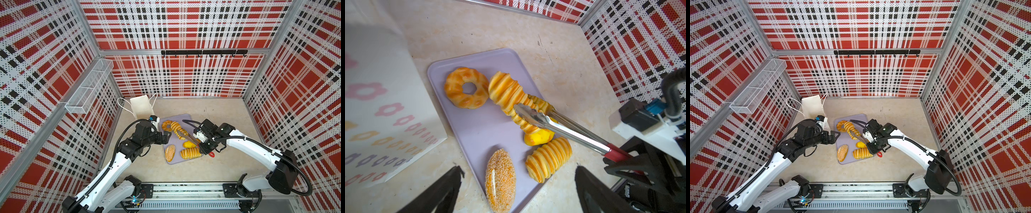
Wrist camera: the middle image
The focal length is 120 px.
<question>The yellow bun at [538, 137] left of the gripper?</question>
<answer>nope</answer>
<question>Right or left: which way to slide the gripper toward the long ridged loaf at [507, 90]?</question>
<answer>left</answer>
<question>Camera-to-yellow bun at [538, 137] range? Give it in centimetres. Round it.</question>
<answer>about 31 centimeters</answer>
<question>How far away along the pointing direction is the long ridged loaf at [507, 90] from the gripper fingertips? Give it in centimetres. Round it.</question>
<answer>about 16 centimeters</answer>
